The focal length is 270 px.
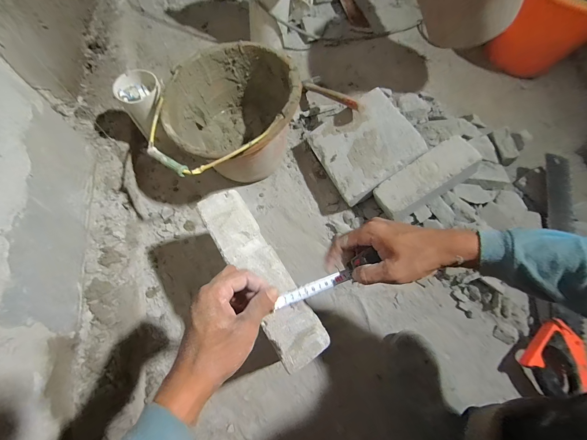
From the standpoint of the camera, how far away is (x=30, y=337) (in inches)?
14.81

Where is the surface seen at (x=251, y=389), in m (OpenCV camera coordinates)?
(-0.079, 0.324, 0.513)

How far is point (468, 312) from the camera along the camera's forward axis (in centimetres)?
58.1

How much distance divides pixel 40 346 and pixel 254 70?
637 millimetres

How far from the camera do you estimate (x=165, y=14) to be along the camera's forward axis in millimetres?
928

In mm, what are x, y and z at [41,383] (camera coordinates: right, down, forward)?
(-360, 234, 383)

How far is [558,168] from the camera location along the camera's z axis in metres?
0.668

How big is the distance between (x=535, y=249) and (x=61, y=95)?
3.037ft

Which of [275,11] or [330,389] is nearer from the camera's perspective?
[330,389]

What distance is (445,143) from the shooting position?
535 mm

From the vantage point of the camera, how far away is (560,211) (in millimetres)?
643

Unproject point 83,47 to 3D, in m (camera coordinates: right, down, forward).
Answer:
(-0.586, -0.483, 0.749)

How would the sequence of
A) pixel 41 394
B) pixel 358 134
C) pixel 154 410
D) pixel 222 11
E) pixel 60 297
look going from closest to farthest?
pixel 154 410
pixel 41 394
pixel 60 297
pixel 358 134
pixel 222 11

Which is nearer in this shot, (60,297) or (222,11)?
(60,297)

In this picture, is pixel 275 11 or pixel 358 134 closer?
pixel 358 134

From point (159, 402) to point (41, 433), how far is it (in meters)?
0.326

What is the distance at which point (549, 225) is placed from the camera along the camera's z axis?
0.664 meters

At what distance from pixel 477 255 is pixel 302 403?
0.426 metres

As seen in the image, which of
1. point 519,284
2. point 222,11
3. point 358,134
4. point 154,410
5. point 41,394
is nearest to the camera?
point 154,410

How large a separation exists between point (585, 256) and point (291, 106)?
0.443 meters

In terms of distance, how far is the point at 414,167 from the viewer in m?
0.550

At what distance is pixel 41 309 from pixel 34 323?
2.1cm

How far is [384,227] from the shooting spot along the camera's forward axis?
315 mm
